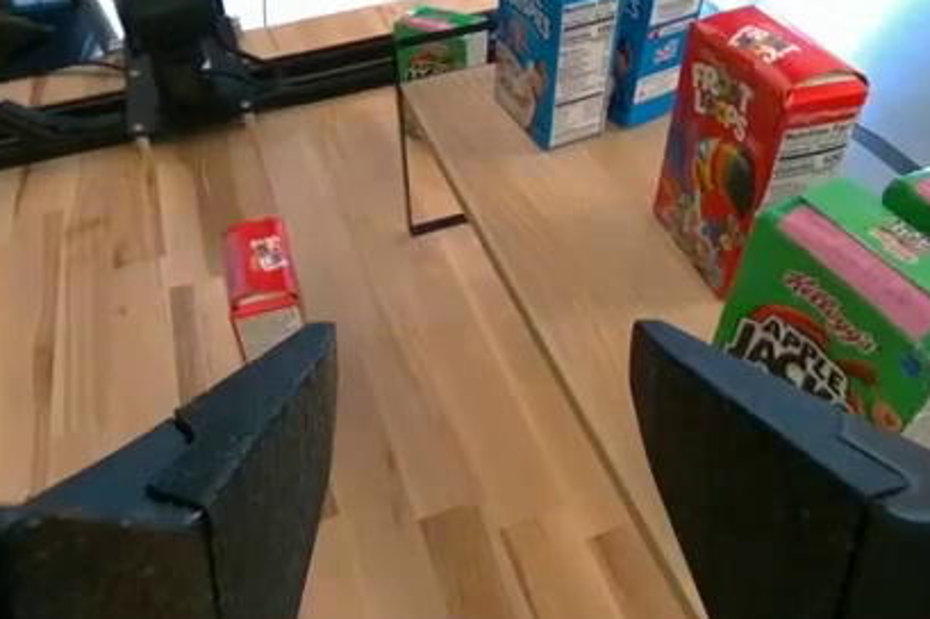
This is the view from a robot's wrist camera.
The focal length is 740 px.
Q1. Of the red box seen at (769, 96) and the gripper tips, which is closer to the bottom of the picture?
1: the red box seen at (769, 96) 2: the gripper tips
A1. 2

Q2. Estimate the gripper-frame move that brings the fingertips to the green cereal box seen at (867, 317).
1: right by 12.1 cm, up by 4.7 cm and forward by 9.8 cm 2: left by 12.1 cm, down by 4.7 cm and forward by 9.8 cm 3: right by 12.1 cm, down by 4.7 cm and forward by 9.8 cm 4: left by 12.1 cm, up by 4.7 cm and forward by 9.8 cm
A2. 3

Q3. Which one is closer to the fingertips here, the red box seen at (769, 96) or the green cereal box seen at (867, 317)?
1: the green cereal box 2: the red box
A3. 1

